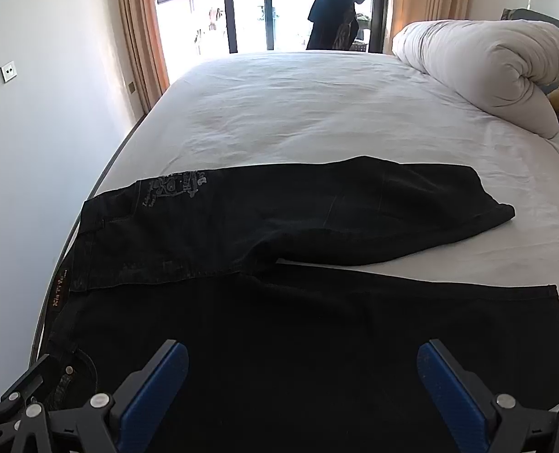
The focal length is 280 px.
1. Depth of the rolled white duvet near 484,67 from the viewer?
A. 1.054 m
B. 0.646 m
B.
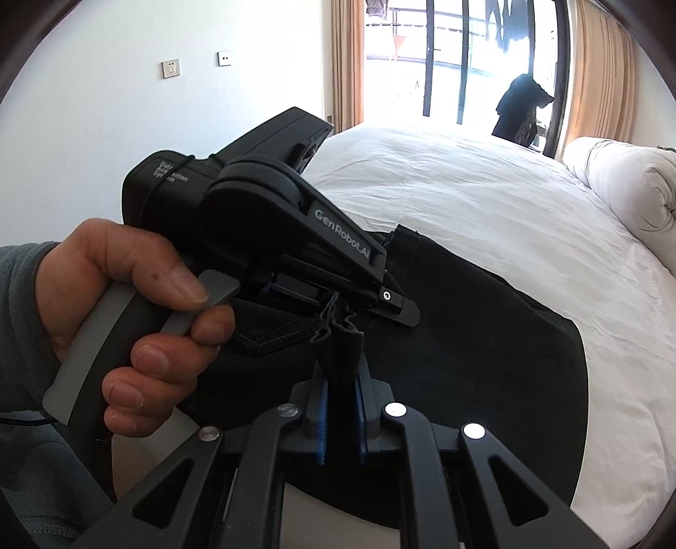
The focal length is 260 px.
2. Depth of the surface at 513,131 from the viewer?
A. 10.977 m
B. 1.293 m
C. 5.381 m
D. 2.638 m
B.
